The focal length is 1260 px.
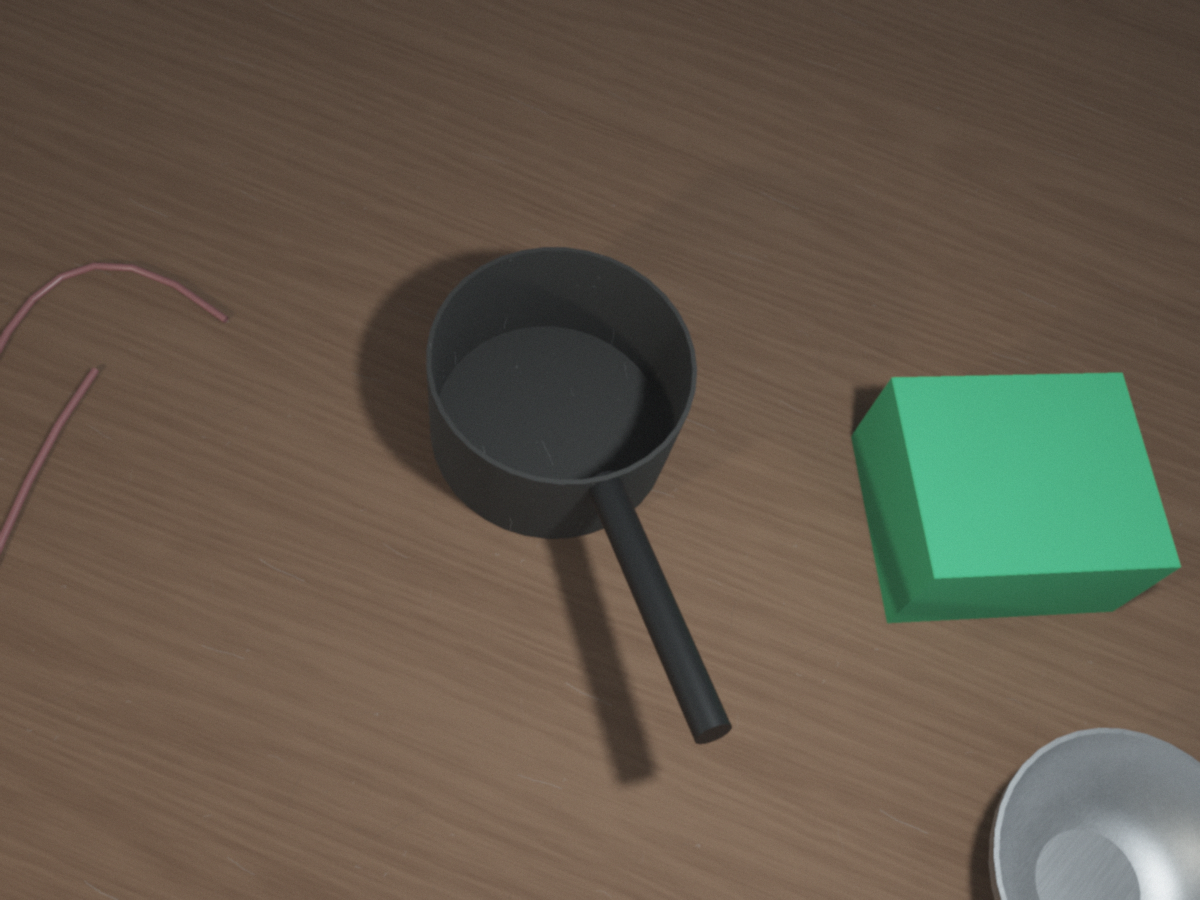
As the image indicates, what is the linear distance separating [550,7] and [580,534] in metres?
0.468

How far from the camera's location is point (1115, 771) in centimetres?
78.6

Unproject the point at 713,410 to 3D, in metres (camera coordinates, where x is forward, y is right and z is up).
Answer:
(0.894, 0.081, 0.028)

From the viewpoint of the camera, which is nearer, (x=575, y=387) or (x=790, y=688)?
(x=790, y=688)

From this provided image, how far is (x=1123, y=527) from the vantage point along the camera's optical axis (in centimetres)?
79.1

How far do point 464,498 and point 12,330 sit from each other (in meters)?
0.328

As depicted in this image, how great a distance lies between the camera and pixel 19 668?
0.759 meters

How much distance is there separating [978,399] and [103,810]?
592 mm

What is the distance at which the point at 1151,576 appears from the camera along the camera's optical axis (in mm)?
797

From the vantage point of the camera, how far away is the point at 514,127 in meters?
0.982

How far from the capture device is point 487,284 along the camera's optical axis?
2.715 ft

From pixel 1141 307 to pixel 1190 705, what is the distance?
1.034 ft

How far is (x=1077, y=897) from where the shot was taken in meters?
0.773

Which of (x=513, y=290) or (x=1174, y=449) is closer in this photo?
(x=513, y=290)

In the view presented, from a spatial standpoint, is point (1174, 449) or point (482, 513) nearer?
point (482, 513)

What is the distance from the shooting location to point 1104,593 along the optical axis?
0.821 meters

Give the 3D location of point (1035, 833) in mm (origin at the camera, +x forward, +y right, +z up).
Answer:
(785, 271, -239)
